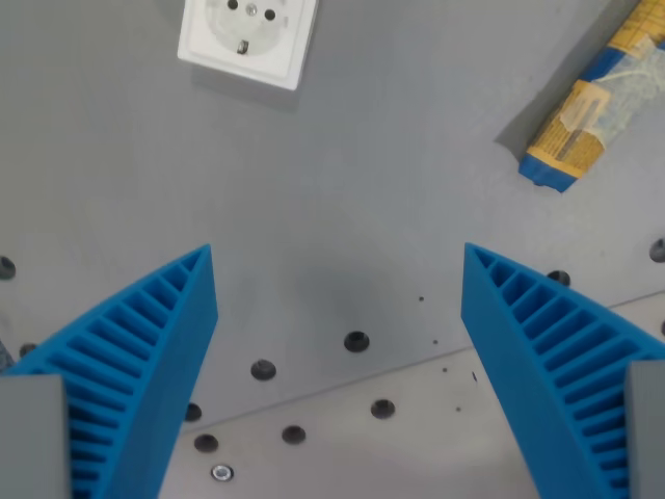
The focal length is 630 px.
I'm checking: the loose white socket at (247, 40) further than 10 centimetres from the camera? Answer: Yes.
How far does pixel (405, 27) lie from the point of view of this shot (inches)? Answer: Close to 14.0 inches.
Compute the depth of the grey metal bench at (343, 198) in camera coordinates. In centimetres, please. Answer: About 39.8 centimetres from the camera.
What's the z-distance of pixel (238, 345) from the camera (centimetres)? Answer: Roughly 44.3 centimetres from the viewpoint.
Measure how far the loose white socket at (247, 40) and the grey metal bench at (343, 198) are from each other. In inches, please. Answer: ~4.6 inches
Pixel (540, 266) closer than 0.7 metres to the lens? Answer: Yes.
